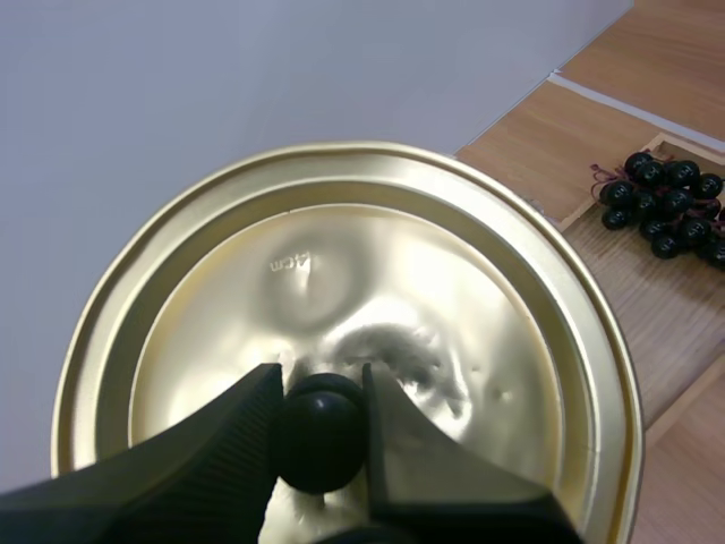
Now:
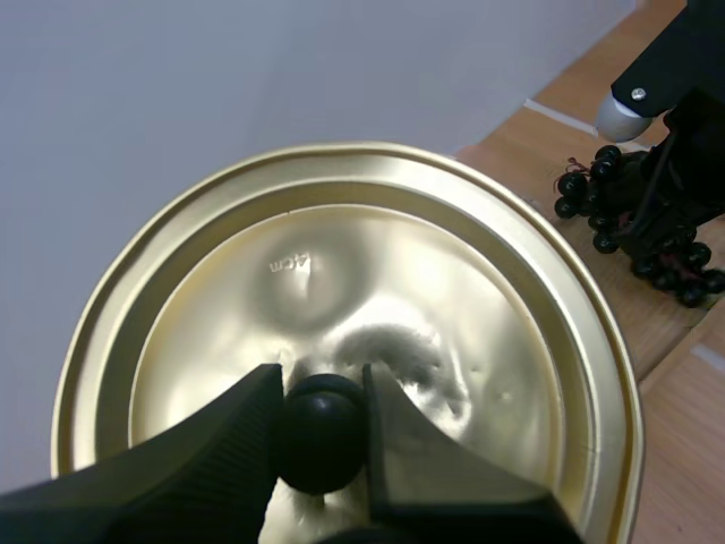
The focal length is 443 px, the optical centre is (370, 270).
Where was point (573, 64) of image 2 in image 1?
[602, 34]
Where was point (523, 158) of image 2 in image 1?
[548, 137]
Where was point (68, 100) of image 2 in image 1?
[35, 60]
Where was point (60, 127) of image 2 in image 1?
[28, 93]
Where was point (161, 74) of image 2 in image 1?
[148, 32]
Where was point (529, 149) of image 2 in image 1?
[554, 127]
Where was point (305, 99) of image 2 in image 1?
[314, 67]
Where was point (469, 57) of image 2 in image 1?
[494, 23]
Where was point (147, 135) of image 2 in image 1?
[134, 106]
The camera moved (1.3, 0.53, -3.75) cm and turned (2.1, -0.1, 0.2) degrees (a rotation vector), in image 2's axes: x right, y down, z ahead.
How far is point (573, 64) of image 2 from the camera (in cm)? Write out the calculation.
Match in image 1: (602, 34)
Lens distortion: small
With the camera's turn undone = (602, 34) rotated by (-2.1, 0.1, -0.2) degrees = (598, 53)
Shift in x = 598 - 573 = 25 px
Pixels from centre = 598 - 370 = 228 px
Depth = (focal length * move right - pixels from centre * move ahead) / shift = (443 * 1.3 - 228 * (-3.75)) / 25 = (575.9 - (-855)) / 25 = 1430.9 / 25 = 57.2 cm
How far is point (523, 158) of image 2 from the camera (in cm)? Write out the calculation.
Match in image 1: (548, 137)
Lens distortion: small
With the camera's turn undone = (548, 137) rotated by (-2.1, 0.1, -0.2) degrees = (547, 154)
Shift in x = 547 - 523 = 24 px
Pixels from centre = 547 - 370 = 177 px
Depth = (focal length * move right - pixels from centre * move ahead) / shift = (443 * 1.3 - 177 * (-3.75)) / 24 = (575.9 - (-663.75)) / 24 = 1239.65 / 24 = 51.7 cm
